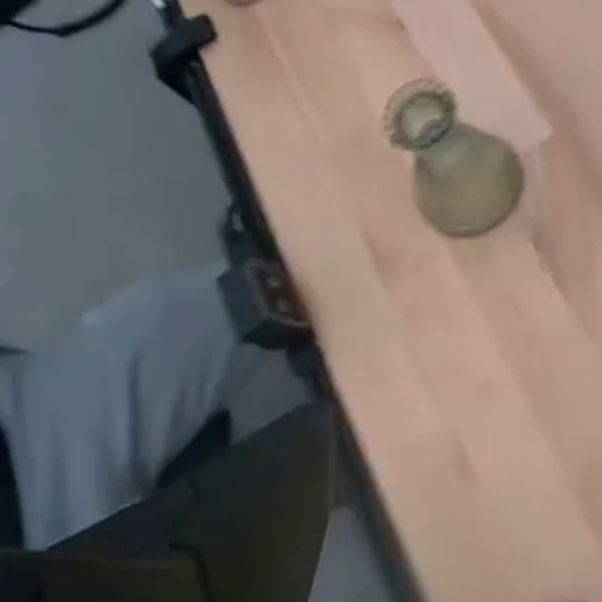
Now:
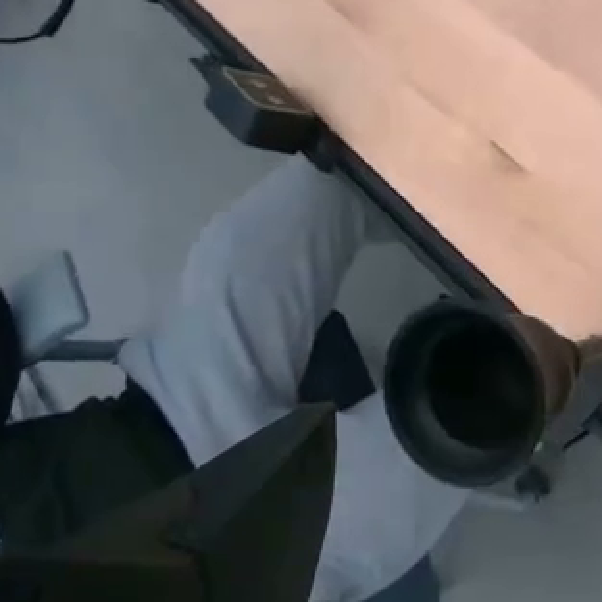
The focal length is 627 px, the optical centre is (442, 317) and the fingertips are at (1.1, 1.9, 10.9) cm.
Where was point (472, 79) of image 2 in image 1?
[460, 379]
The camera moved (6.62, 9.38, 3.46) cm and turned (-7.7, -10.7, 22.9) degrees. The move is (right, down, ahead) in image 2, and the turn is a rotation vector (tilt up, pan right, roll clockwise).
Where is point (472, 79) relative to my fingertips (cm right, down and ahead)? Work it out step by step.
Match in image 1: (460, 379)
Lens distortion: small
Corrected for the turn = (460, 379) rotated by (7.7, 10.7, -22.9) degrees = (583, 261)
Disparity in y = 261 - 79 = 182 px
Pixels from centre = 261 - 317 = -56 px
Depth = (focal length * move down - pixels from centre * move ahead) / disparity = (627 * 9.38 - (-56) * 3.46) / 182 = (5881.26 - (-193.76)) / 182 = 6075.02 / 182 = 33.4 cm
Right of the camera = (x - centre x) * depth / focal length = (472 - 442) * 33.4 / 627 = 1.6 cm
Down from the camera = (y - centre y) * depth / focal length = (79 - 317) * 33.4 / 627 = -12.7 cm
Offset = (right, down, depth) - fingertips = (1.6, -12.7, 33.4) - (1.1, 1.9, 10.9) = (0.5, -14.6, 22.5) cm
Between the fingers? no
